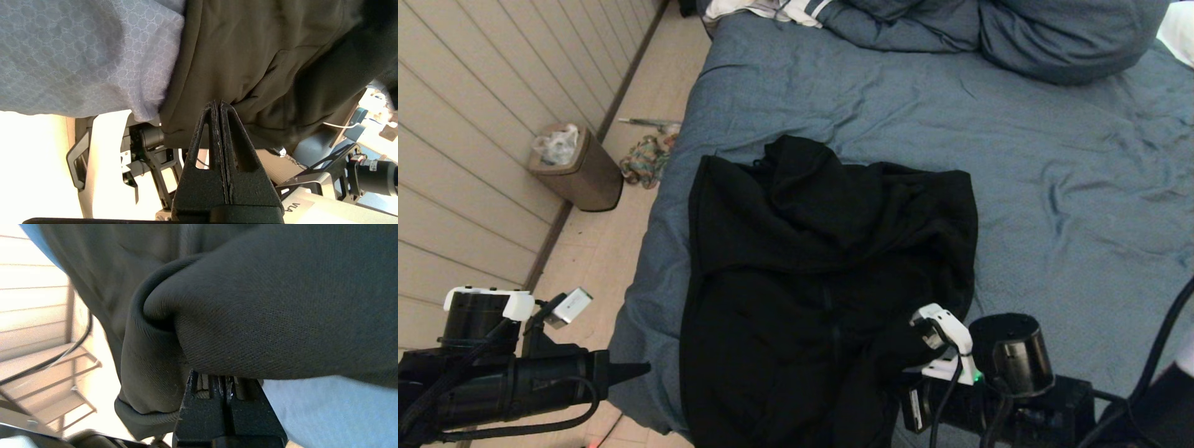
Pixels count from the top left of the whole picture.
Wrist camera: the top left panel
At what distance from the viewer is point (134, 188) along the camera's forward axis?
71.7cm

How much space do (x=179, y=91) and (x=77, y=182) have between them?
0.569 meters

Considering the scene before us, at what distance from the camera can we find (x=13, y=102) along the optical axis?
15.9cm

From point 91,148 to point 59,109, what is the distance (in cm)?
43.3

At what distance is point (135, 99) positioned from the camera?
17.8 centimetres

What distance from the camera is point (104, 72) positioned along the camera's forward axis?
0.137 meters

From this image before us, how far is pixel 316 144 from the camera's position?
4.577ft

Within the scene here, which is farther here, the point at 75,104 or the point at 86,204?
the point at 86,204

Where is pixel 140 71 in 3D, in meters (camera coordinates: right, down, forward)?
(-0.046, -0.034, 0.159)

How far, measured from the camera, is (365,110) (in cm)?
122.0

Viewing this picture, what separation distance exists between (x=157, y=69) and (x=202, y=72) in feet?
0.139

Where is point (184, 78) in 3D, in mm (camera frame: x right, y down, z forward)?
(-15, -35, 196)

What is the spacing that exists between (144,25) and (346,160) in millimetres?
619

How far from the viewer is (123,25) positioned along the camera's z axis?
0.403 feet

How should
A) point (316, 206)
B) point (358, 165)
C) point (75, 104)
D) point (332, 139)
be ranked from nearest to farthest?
point (75, 104), point (316, 206), point (358, 165), point (332, 139)

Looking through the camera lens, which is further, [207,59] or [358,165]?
[358,165]

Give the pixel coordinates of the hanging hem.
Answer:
[249,62]

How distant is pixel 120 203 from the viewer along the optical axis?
27.22 inches
